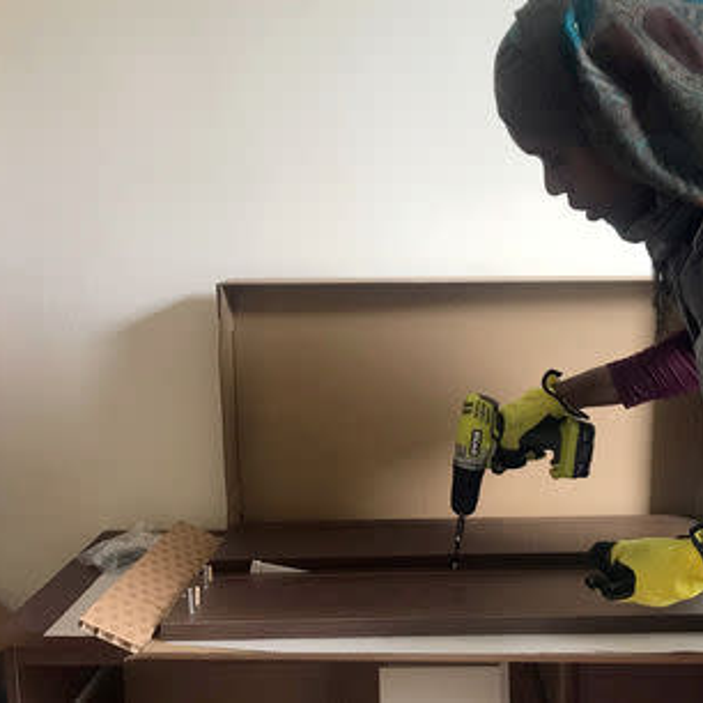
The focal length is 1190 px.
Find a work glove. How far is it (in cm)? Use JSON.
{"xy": [660, 566], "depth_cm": 140.9}
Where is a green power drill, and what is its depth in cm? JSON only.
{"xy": [501, 458], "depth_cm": 165.2}
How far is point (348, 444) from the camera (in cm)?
181.8
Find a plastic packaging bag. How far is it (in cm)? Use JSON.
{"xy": [120, 547], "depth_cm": 177.0}
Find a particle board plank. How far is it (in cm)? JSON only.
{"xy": [437, 605], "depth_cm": 156.0}
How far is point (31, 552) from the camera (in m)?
1.915
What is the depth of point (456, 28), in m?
1.772
